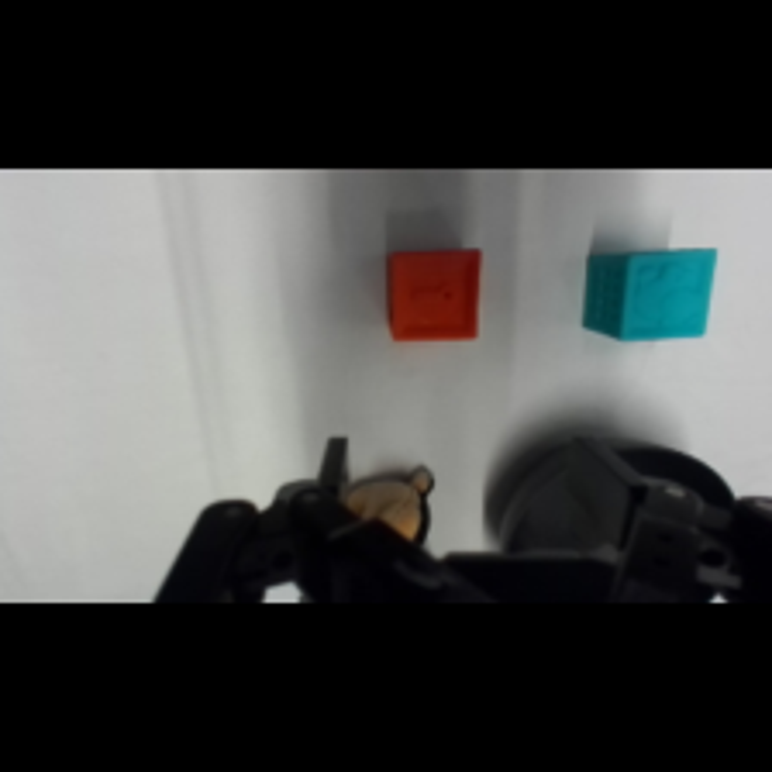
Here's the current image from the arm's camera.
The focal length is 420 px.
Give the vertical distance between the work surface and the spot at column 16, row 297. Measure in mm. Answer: approx. 0 millimeters
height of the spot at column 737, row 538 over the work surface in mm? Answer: approx. 231 millimeters
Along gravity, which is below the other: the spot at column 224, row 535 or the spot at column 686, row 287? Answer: the spot at column 686, row 287
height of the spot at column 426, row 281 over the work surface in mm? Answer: approx. 46 millimeters
